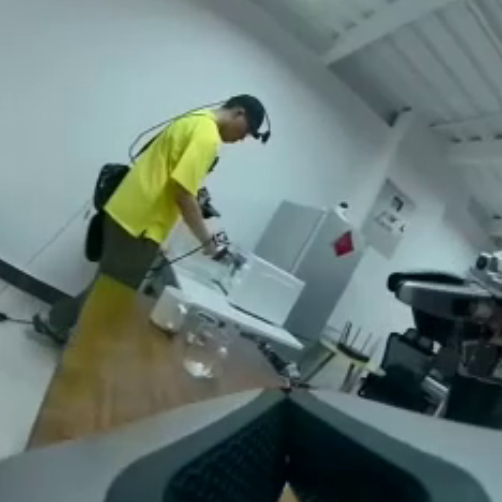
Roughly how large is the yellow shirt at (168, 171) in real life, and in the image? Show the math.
Physical size ≈ 65.5 cm
Edges: (129, 230), (208, 113)
Apparent size = √((208 - 129)² + (230 - 113)²) = 141 px
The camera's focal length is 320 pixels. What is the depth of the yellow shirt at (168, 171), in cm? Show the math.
Depth = focal length × physical size / apparent size = 320 × 65.5 / 141 = 148.7 cm
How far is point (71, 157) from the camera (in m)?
1.96
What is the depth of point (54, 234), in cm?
195.5
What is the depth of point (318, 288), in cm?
214.7
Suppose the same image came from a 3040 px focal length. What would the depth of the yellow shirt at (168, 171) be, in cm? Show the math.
Depth = focal length × physical size / apparent size = 3040 × 65.5 / 141 = 1412.2 cm
